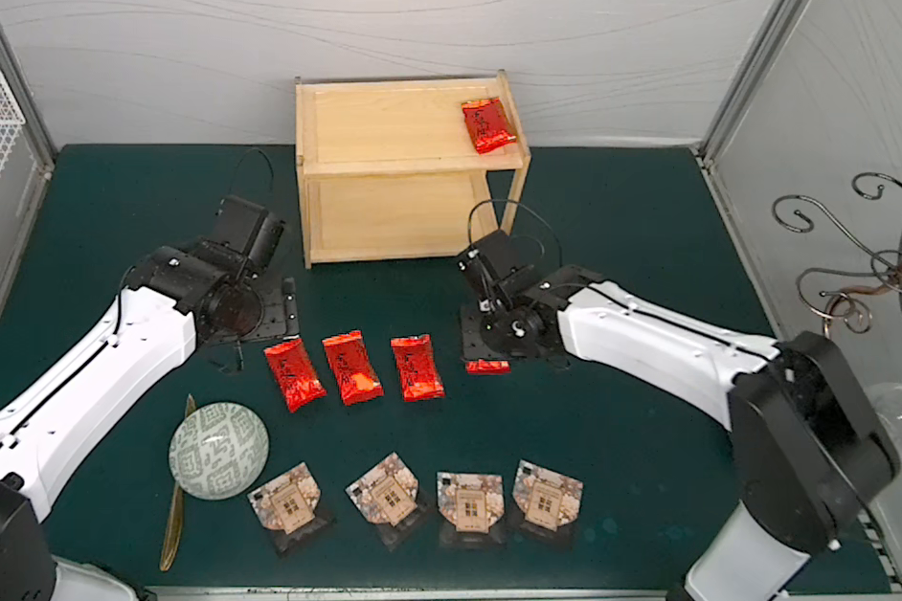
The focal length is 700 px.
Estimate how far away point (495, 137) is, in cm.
93.2
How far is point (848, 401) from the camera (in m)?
0.488
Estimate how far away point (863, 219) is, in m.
0.727
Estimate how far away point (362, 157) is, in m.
0.937
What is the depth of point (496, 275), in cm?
72.8
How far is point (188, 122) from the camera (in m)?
1.204
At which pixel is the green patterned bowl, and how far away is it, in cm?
(217, 452), 88.3 cm
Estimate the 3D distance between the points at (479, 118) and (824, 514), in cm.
60.8
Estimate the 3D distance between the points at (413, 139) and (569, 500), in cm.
49.9
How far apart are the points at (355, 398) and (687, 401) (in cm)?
47.3
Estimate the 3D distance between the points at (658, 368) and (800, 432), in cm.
11.0
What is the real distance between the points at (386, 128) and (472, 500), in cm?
49.7
